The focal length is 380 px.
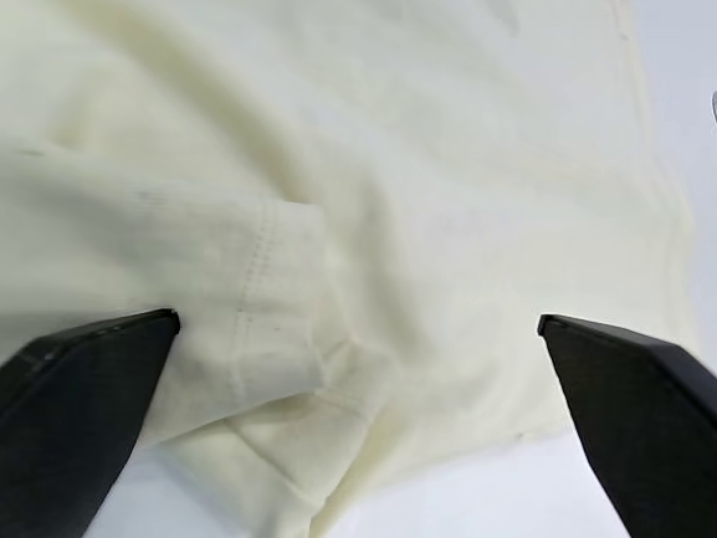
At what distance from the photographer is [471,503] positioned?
6.20 inches

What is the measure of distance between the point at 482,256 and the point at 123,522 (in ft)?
0.501

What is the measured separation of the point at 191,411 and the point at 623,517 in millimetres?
94

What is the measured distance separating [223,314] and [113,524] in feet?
0.232

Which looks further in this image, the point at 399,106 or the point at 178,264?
the point at 399,106

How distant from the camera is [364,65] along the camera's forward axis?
0.149 m

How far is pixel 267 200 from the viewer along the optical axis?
10.4 centimetres

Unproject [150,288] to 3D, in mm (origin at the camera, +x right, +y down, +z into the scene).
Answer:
(-50, 5, 92)

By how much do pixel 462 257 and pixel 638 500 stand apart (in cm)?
10.0

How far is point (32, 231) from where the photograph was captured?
0.269 ft

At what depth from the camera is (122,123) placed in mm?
104

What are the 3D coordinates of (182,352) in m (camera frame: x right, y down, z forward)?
(-0.043, 0.021, 0.092)

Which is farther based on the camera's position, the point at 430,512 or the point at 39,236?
the point at 430,512

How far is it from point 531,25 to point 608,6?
10.2cm

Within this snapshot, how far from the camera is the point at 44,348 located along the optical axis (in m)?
0.062

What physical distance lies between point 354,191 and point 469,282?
0.059 metres

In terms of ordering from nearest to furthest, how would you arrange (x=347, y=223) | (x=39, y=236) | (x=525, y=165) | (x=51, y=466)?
(x=51, y=466)
(x=39, y=236)
(x=347, y=223)
(x=525, y=165)

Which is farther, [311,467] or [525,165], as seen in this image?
[525,165]

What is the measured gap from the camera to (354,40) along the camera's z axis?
5.94 inches

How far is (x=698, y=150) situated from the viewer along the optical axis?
310 millimetres

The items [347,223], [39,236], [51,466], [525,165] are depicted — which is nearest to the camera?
[51,466]

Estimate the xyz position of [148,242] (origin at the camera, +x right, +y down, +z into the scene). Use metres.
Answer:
(-0.050, -0.006, 0.090)

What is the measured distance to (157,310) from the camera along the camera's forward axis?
9.0 cm
